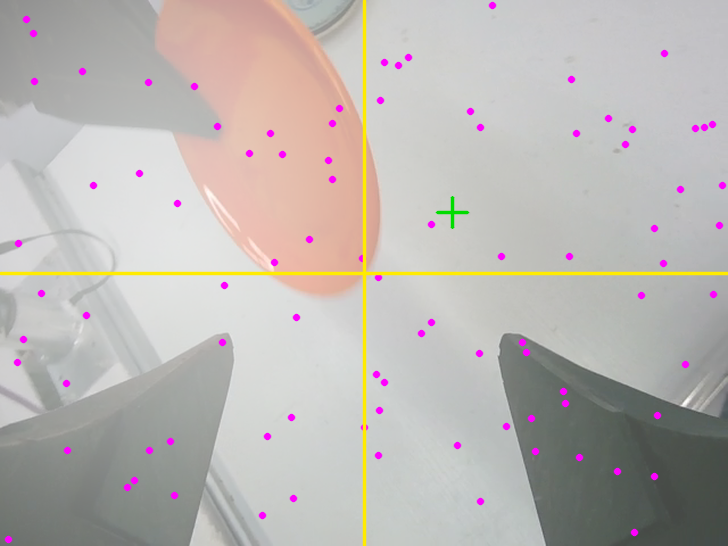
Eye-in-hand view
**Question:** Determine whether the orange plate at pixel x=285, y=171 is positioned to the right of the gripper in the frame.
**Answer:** No

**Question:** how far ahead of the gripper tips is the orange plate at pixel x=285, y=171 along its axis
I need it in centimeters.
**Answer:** 13.7 centimetres

